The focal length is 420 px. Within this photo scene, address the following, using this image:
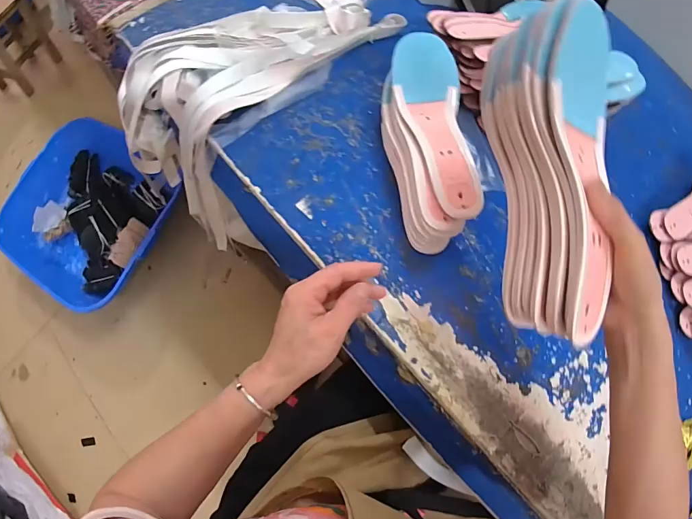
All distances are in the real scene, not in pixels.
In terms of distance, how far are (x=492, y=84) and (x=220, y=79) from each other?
1.246ft

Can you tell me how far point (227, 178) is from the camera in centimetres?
54.7

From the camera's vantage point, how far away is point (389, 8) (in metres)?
0.628

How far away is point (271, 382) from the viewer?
1.090ft

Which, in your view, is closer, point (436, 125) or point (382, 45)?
point (436, 125)

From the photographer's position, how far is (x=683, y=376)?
1.459 ft

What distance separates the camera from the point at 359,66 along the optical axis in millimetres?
585

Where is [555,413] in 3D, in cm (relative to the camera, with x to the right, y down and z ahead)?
(24.7, 17.8, 42.3)

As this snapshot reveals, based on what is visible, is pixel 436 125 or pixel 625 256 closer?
pixel 625 256

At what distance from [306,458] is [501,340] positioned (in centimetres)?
29.0

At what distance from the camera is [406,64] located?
45.0 cm

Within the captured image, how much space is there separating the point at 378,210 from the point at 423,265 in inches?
3.36

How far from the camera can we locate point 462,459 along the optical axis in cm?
47.0

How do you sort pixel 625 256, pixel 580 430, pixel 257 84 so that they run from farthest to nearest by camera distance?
pixel 257 84 → pixel 580 430 → pixel 625 256

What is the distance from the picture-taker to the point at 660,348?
0.237 meters

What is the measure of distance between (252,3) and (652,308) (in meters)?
0.741

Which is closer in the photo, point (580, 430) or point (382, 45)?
point (580, 430)

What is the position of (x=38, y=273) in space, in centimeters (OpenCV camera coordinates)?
(-96.9, 2.1, 105.1)

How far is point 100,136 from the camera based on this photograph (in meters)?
1.211

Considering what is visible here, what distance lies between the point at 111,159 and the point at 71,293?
47.8 cm

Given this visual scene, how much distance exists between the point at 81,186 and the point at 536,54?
133.9cm

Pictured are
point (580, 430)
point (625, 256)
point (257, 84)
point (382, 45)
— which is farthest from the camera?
point (382, 45)

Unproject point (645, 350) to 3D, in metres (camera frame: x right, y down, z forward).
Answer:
(0.220, 0.062, 0.244)
